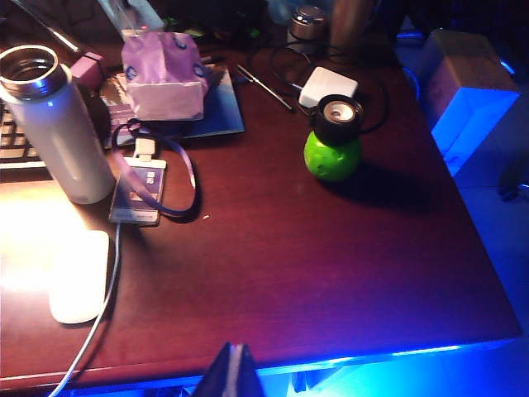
Measure the width of the white mouse near 79,275 from the image. Use meters. -> 0.067 m
How far do you reckon the white bottle near 56,125 is from the black thermos bottle cap near 339,118? Use meters. -> 0.320 m
How long is it, the white mouse near 79,275? Use meters. -> 0.112 m
